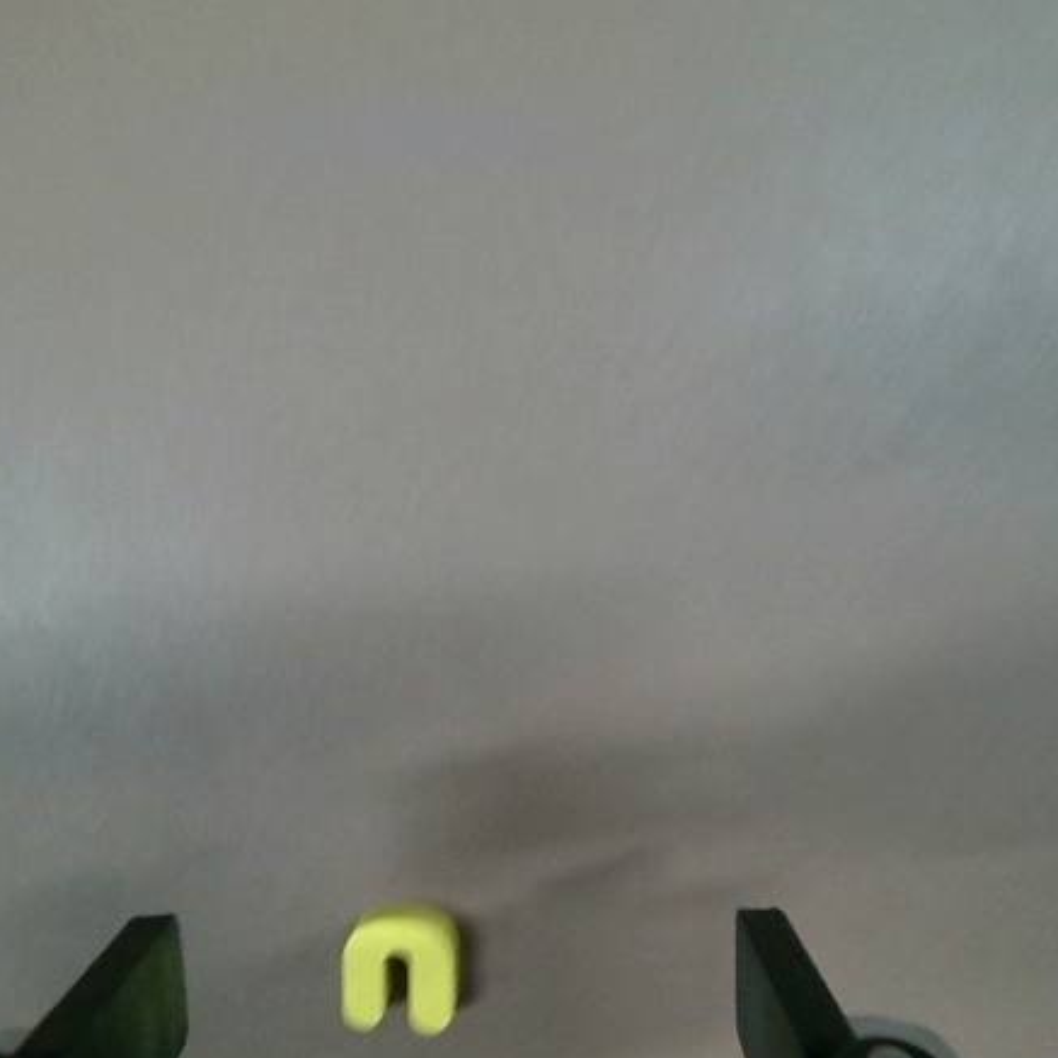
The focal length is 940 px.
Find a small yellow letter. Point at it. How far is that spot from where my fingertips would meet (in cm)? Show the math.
Where the fingertips would meet: pixel (461, 926), depth ~ 16.4 cm
Small yellow letter: pixel (417, 933), depth ~ 19.6 cm
Ahead = object depth - fingertip depth = 19.6 - 16.4 = 3.2 cm
Right of the fingertips ~ -1.1 cm
Down from the fingertips ~ 1.3 cm
Distance = sqrt(ahead**2 + right**2 + down**2) = sqrt(3.2**2 + (-1.1)**2 + 1.3**2) = 3.6 cm
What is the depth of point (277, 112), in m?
0.188
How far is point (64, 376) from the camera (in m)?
0.196
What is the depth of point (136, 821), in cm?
20.4
